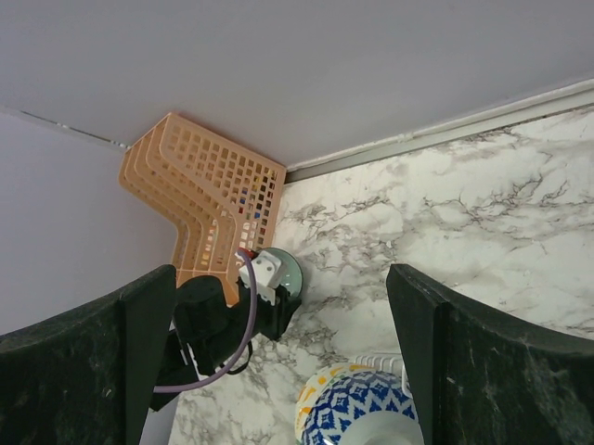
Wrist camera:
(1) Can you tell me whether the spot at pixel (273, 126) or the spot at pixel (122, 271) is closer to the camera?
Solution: spot at pixel (273, 126)
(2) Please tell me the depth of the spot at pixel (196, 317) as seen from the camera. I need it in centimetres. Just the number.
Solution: 44.6
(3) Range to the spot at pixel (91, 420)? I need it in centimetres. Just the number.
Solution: 8.5
